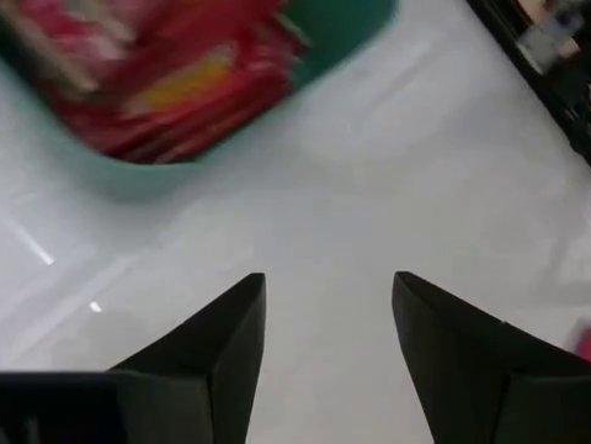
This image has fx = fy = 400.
<question>Say the depth of the spot at pixel (x=307, y=310). No need to be exact. Tell me briefly.</question>
<answer>Close to 0.33 meters.</answer>
<question>I'd like the distance from the camera to the spot at pixel (x=543, y=280). No need to be exact. Tell me briefly.</question>
<answer>Maybe 0.46 meters.</answer>
<question>From where this photo was taken, how far away is the spot at pixel (x=441, y=376)? No need to be exact. Tell me briefly.</question>
<answer>The spot at pixel (x=441, y=376) sits about 0.08 meters away.</answer>
<question>How do the spot at pixel (x=256, y=185) and the spot at pixel (x=559, y=119) compare, which is closer to the camera? Tell me briefly.</question>
<answer>Pretty sure it's the spot at pixel (x=256, y=185).</answer>
